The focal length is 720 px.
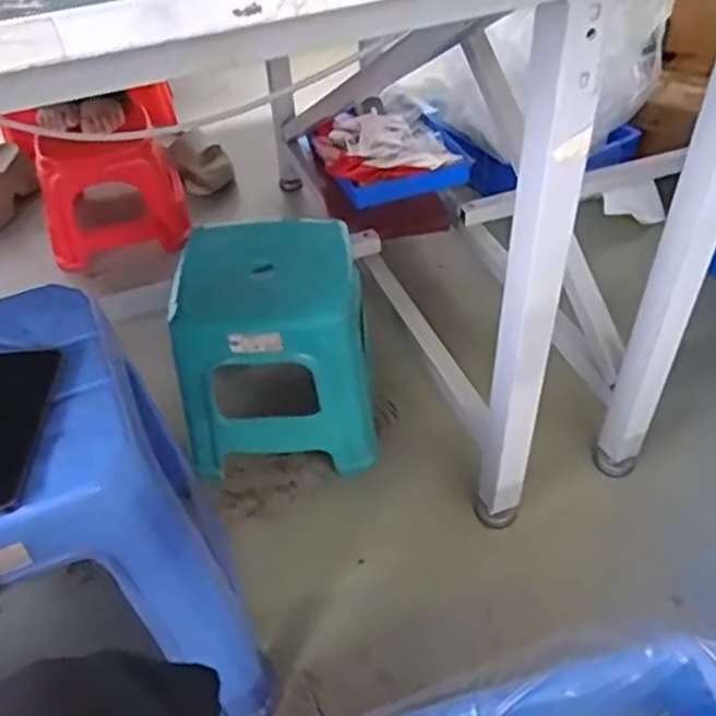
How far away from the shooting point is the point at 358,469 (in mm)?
1038

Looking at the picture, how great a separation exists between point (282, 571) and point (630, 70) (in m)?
1.099

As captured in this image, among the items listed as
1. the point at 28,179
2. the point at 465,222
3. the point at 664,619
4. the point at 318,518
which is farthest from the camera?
the point at 28,179

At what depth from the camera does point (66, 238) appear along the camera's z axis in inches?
56.13

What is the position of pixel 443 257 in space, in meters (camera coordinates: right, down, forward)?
(0.159, -0.187, 1.332)

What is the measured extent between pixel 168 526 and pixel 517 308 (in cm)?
39.0

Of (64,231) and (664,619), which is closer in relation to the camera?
(664,619)

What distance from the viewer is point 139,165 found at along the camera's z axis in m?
1.342

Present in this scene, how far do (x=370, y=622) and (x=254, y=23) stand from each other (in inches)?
29.24

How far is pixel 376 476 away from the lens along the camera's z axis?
106.7cm

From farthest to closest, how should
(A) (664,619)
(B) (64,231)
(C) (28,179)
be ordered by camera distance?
(C) (28,179) > (B) (64,231) > (A) (664,619)

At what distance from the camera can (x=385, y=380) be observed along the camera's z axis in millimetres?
1176

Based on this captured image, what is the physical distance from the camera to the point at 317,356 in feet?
2.998

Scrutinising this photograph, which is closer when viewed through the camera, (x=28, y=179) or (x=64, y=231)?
(x=64, y=231)

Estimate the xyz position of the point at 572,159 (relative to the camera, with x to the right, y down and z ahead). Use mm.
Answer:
(181, -167, 607)

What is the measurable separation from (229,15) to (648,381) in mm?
737

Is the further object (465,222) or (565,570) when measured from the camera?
(465,222)

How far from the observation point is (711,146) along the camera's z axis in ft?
2.225

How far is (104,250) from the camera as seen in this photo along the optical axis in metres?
1.406

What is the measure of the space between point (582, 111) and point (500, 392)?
0.332 meters

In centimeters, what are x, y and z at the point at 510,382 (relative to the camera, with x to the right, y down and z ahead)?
(16.7, 2.7, 78.8)

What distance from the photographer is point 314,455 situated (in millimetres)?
1080

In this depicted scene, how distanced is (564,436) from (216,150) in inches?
38.34
